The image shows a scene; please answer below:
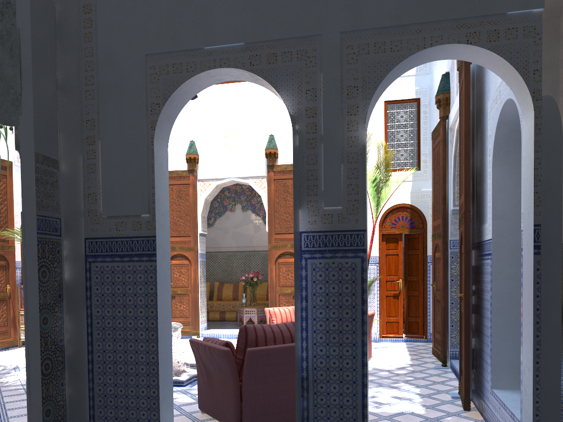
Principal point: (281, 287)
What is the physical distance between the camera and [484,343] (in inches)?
125

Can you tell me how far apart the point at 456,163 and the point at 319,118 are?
2.95 meters

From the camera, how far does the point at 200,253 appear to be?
731 centimetres

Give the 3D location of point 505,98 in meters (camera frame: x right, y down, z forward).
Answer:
(1.21, -1.02, 2.61)

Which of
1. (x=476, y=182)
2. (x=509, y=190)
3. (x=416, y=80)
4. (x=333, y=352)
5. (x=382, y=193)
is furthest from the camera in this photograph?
(x=416, y=80)

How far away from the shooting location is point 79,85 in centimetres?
246

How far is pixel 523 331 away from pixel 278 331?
1.49m

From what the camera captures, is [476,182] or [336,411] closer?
[336,411]

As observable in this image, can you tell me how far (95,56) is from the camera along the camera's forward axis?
2.42 metres

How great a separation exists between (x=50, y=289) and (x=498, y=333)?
2570 millimetres

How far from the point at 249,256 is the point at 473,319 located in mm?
6280

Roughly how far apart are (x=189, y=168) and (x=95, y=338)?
200 inches

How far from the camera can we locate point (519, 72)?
79.5 inches

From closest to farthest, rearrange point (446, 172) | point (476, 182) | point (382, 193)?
point (476, 182), point (446, 172), point (382, 193)

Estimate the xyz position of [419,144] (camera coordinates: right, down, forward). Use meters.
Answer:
(1.87, -1.93, 6.53)

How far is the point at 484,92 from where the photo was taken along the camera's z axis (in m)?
3.19

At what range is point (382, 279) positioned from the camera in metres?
6.72

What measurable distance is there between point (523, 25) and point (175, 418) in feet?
9.72

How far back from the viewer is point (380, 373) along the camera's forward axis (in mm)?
4702

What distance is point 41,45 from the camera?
2.36m

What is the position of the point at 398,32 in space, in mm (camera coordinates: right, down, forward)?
(515, -1118, 2115)

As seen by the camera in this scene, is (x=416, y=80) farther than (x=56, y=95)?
Yes

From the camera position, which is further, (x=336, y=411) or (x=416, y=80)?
(x=416, y=80)
